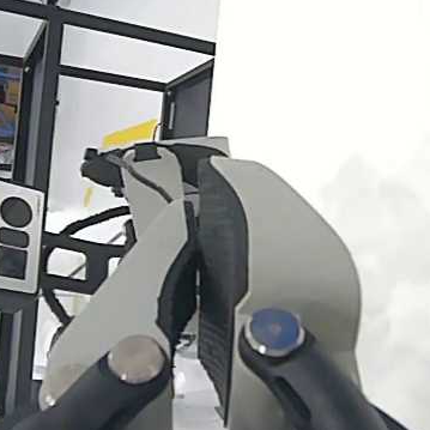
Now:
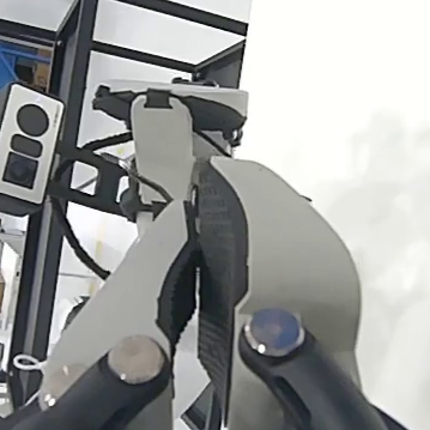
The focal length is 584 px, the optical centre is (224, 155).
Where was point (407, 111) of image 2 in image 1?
[379, 146]
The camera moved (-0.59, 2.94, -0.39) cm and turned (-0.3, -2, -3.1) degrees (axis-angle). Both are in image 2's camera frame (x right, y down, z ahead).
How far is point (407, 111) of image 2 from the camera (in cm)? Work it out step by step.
Match in image 1: (379, 146)
Lens distortion: small
Corrected for the turn = (379, 146) rotated by (0.3, 2, 3.1) degrees = (401, 152)
Parallax in y = 152 - 111 = 41 px
Pixels from centre = 152 - 155 = -3 px
Depth = (focal length * move down - pixels from centre * move ahead) / parallax = (584 * 2.94 - (-3) * (-0.39)) / 41 = (1716.96 - 1.17) / 41 = 1715.79 / 41 = 41.8 cm
